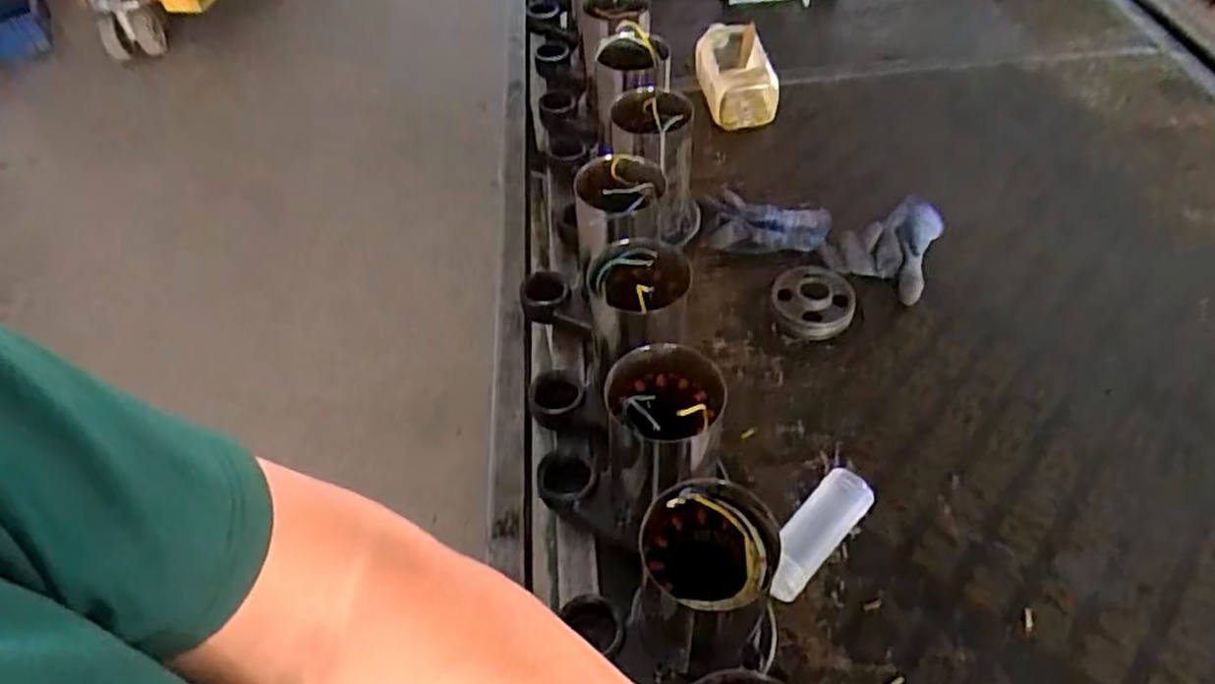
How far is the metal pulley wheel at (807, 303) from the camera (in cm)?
82.9
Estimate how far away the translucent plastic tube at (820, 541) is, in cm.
66.3
